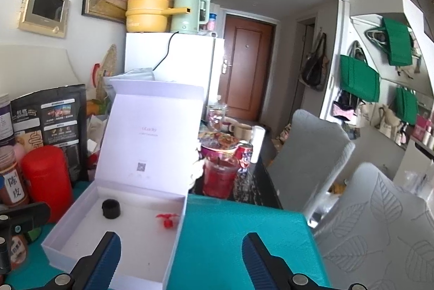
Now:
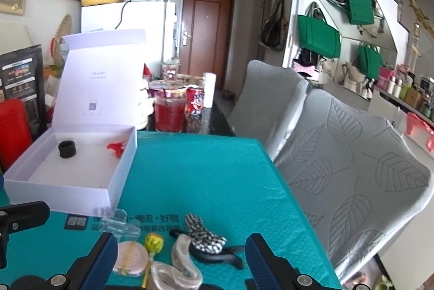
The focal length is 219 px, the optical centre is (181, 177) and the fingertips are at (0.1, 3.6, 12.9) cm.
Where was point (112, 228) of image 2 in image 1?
out of view
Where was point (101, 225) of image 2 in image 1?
out of view
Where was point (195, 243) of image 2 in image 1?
out of view
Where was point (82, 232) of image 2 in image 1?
out of view
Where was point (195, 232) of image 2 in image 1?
out of view
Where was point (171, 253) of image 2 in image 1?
out of view
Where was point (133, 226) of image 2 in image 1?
out of view
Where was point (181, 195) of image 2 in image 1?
[229, 280]
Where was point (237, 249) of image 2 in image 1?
out of view
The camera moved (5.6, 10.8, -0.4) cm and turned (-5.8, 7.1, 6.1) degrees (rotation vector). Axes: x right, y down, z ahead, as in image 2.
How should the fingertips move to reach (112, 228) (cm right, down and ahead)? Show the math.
Same point in image 1: out of view, so can't triangulate
Depth by eye ~ 28.9 cm
Right of the camera ~ -9.6 cm
Down from the camera ~ 7.2 cm
Offset = (right, down, depth) - fingertips = (-9.6, 7.2, 28.9) - (0.1, 3.6, 12.9) = (-9.7, 3.6, 16.0) cm
Would the fingertips close on that exact spot? no
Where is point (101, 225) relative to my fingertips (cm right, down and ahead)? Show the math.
Same point in image 1: out of view, so can't triangulate
Depth by eye ~ 30.1 cm
Right of the camera ~ -11.8 cm
Down from the camera ~ 7.1 cm
Offset = (right, down, depth) - fingertips = (-11.8, 7.1, 30.1) - (0.1, 3.6, 12.9) = (-11.9, 3.5, 17.2) cm
Would the fingertips close on that exact spot? no
